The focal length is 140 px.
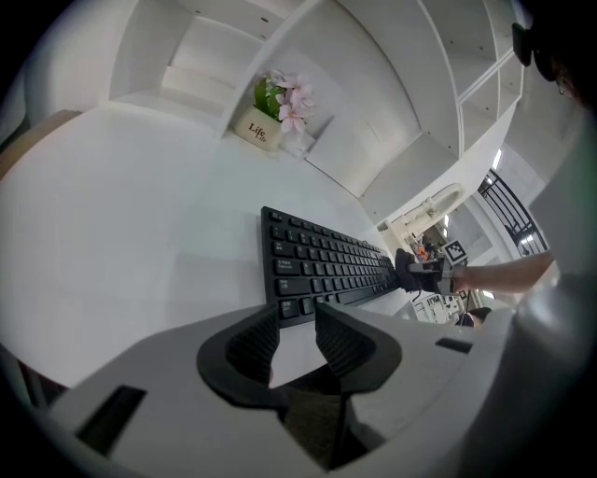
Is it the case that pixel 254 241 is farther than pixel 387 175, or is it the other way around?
pixel 387 175

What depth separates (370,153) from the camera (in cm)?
55.5

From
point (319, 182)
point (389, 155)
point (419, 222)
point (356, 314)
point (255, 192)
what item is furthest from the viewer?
point (419, 222)

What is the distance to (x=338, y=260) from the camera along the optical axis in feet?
0.649

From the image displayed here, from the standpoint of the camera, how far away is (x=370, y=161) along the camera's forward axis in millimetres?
585

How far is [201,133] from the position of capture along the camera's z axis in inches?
7.71

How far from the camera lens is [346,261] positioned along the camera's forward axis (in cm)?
21.0

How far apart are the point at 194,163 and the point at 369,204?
746 mm

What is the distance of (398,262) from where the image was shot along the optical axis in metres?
0.405

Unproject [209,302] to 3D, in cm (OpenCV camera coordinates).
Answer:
(-6.6, 4.9, 9.0)

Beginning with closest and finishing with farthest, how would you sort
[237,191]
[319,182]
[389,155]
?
[237,191]
[319,182]
[389,155]

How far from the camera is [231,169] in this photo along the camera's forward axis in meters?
0.196

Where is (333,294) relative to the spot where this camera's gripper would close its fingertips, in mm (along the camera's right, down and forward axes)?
(34, 13, 46)

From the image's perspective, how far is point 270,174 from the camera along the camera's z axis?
0.860 ft

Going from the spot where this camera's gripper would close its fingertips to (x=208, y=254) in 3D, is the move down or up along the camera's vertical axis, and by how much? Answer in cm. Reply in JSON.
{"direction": "up", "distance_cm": 3.9}

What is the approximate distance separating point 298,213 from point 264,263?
0.460ft

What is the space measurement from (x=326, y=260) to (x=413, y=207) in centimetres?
139.4

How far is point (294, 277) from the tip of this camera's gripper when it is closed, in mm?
31

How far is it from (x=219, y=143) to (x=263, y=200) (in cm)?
15.4

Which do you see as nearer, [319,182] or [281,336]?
[281,336]

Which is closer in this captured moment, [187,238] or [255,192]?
[187,238]

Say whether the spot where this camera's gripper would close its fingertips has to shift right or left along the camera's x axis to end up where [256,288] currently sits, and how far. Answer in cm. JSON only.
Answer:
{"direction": "left", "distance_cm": 4.5}

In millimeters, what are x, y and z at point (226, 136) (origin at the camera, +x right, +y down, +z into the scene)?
(-151, -214, 242)

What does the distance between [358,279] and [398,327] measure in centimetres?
15.5

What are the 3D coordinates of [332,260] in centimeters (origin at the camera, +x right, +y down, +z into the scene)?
(4.7, 3.2, 18.6)

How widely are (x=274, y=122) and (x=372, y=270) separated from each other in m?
0.392

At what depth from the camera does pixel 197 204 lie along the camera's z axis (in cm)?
12.7
